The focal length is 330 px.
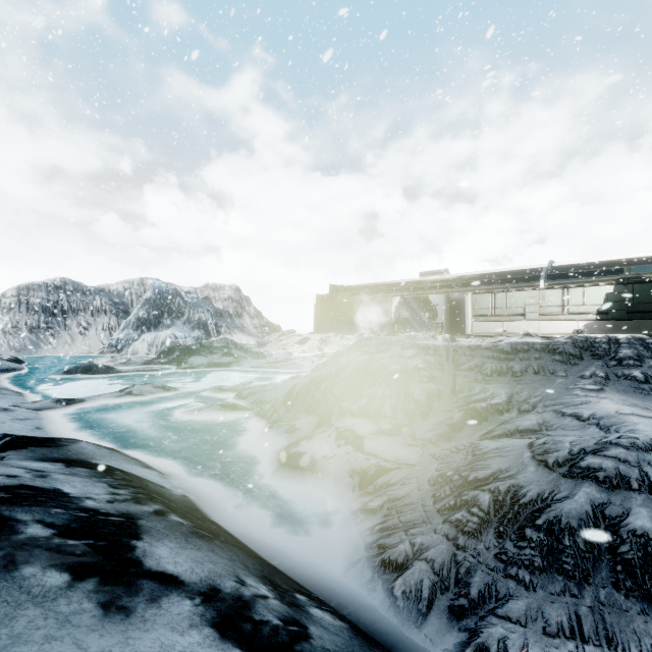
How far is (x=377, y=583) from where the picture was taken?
2203 millimetres

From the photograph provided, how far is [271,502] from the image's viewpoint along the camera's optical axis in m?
3.51

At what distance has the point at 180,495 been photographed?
3107mm

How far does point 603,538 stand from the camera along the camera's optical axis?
6.19 feet

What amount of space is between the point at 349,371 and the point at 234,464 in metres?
2.45

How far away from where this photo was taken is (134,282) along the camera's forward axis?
91.6 ft

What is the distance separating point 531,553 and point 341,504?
1.74 m

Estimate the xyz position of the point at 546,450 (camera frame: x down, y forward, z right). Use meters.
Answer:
(0.98, 2.55, 1.73)

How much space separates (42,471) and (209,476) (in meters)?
2.11

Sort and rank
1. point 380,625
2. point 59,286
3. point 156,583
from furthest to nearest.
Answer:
point 59,286 > point 380,625 > point 156,583

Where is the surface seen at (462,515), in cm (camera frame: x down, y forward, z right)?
(136, 234, 98)

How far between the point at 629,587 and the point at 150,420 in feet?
23.7

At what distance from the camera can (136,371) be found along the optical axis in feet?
39.1

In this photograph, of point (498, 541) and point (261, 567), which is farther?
point (498, 541)

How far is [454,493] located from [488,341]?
55.8ft

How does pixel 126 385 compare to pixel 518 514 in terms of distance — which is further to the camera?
pixel 126 385

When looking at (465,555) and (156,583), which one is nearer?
(156,583)

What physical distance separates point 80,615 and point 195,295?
2898 cm

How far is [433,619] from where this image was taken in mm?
1876

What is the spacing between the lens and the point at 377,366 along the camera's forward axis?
5.74 metres

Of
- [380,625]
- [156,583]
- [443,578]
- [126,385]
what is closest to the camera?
[156,583]

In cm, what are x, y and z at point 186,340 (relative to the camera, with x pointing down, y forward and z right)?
(70, 1539, -657)

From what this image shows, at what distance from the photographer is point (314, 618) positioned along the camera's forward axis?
61.0 inches
